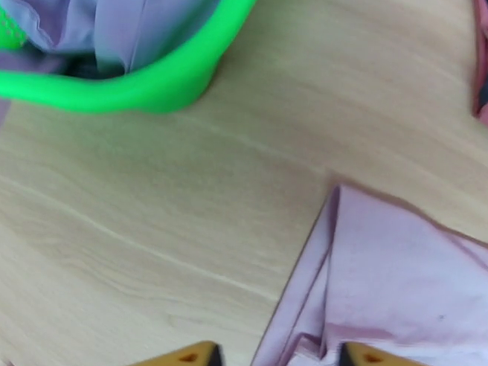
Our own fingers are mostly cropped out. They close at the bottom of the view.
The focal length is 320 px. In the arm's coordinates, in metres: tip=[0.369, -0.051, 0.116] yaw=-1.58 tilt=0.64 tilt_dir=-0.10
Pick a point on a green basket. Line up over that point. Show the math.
Green basket: at (166, 86)
Where the gripper would land: (270, 302)
Error right in the picture ≈ -0.048 m
Error up in the picture ≈ 0.097 m
Picture right, in the arm's axes = (cos(yaw), sin(yaw)) = (cos(-1.58), sin(-1.58)) = (-0.009, -1.000)
Picture up, in the arm's axes = (-sin(yaw), cos(yaw)) = (1.000, -0.009)
Move = error right × picture right + error up × picture up = -0.048 × (-0.009, -1.000) + 0.097 × (1.000, -0.009) = (0.097, 0.047) m
New position = tip + move = (0.369, -0.051) + (0.097, 0.047) = (0.466, -0.004) m
Length of the move = √(0.097² + 0.047²) = 0.108 m
Lined up already (within 0.02 m)? 0.108 ≥ 0.02, so no
